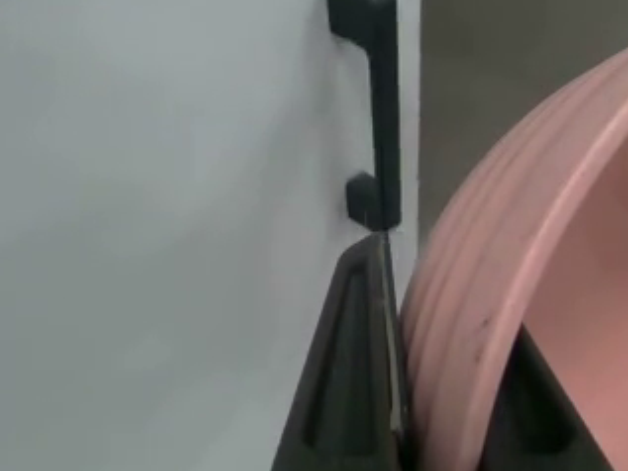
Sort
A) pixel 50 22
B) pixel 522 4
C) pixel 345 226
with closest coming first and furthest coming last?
pixel 50 22
pixel 345 226
pixel 522 4

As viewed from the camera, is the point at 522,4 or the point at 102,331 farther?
the point at 522,4

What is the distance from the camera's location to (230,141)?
0.20 metres

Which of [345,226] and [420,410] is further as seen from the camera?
[345,226]

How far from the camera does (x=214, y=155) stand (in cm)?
20.1

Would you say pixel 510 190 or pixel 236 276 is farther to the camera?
pixel 236 276

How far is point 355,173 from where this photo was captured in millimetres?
252

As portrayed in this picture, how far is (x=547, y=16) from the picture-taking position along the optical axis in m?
0.63

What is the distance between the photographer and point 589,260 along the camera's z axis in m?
0.14

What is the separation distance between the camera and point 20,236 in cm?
17.2

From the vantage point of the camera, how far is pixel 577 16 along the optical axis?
60.2cm

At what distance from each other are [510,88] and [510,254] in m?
0.68

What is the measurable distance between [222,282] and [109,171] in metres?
0.07

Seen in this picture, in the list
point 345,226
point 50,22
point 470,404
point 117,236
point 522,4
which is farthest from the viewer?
point 522,4

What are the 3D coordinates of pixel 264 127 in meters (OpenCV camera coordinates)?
(-0.016, -0.034, 0.209)

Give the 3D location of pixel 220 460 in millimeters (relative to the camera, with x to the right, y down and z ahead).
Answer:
(-44, 106, 299)

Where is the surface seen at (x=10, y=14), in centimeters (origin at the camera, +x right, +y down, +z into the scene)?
(-6.4, -4.6, 14.3)

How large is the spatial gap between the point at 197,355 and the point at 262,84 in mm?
107

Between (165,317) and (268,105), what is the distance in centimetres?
8.0

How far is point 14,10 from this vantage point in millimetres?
143

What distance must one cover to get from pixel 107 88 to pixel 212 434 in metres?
0.17

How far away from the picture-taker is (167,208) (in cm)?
20.0

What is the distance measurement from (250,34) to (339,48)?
37mm
